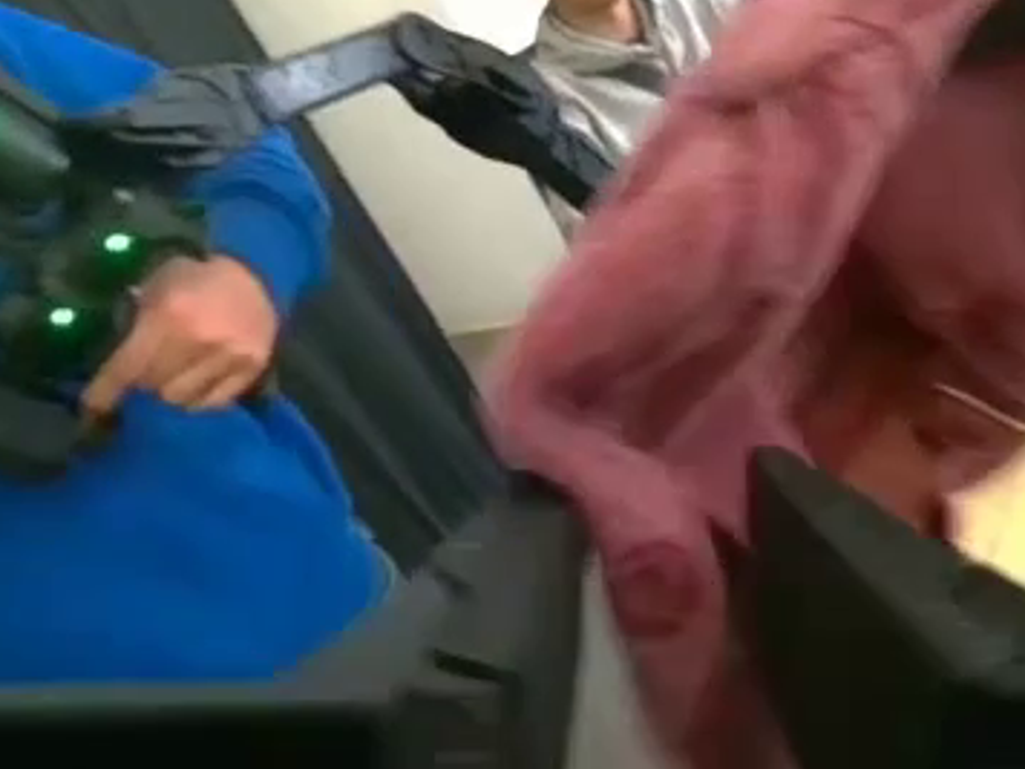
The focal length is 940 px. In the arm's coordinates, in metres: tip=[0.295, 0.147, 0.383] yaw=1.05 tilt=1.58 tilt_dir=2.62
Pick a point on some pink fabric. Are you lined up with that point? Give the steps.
Pink fabric: at (891, 234)
Spot straight below the gripper: (677, 479)
Gap right in the image ≈ 0.042 m
Gap up in the image ≈ 0.054 m
Image right, in the arm's axes = (cos(yaw), sin(yaw)) = (cos(1.05), sin(1.05)) = (0.498, 0.867)
Image up, in the arm's axes = (-sin(yaw), cos(yaw)) = (-0.867, 0.498)
Move = gap right × image right + gap up × image up = 0.042 × (0.498, 0.867) + 0.054 × (-0.867, 0.498) = (-0.026, 0.063) m
Target = tip + move = (0.295, 0.147) + (-0.026, 0.063) = (0.269, 0.210) m
Length of the move = √((-0.026)² + 0.063²) = 0.068 m
Lined up (within 0.02 m)? 0.068 ≥ 0.02, so no
